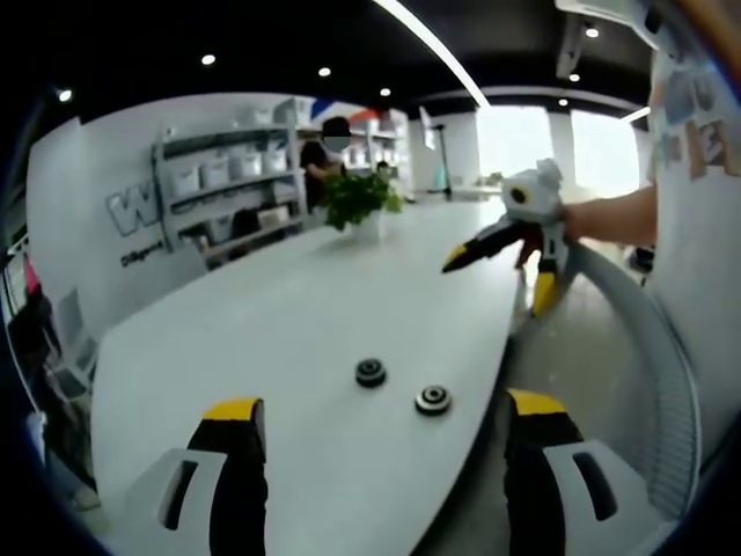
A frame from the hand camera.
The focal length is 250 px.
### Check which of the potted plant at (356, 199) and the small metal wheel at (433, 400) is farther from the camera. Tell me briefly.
The potted plant.

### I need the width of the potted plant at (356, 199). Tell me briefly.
Just about 0.300m.

